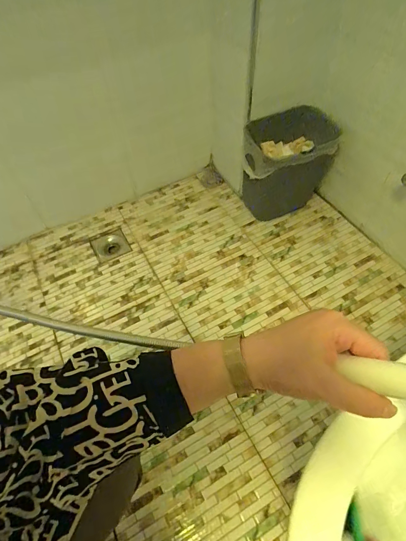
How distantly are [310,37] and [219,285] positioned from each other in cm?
63.1

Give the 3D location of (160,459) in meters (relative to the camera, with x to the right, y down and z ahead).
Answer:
(-0.087, 0.389, 0.654)

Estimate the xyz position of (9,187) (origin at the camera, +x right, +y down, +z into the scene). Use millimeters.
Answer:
(-657, -283, 1083)

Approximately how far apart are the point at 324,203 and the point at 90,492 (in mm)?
977

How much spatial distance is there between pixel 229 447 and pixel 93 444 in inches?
18.49

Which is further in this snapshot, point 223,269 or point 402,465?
point 223,269

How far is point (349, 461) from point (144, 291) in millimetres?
660

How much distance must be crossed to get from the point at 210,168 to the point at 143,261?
16.59 inches

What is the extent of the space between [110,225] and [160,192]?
0.667 feet

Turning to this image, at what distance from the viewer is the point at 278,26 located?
2.211ft

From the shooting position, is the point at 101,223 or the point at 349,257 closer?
the point at 349,257

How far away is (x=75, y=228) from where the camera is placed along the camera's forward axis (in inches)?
41.07

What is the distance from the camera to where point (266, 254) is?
36.48 inches

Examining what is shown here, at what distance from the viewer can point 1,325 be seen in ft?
2.766

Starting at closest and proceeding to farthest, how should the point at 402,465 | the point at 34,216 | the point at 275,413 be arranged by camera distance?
the point at 402,465
the point at 275,413
the point at 34,216

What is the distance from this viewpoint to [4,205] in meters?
1.133

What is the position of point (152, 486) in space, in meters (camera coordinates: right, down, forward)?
(-0.100, 0.426, 0.627)

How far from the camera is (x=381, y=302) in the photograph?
2.688 ft

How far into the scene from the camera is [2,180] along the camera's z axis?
1057 millimetres

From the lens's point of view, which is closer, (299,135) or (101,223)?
(299,135)

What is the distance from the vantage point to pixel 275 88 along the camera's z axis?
810 mm

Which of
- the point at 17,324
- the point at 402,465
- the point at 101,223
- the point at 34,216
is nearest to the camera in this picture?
the point at 402,465

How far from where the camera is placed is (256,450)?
25.60 inches
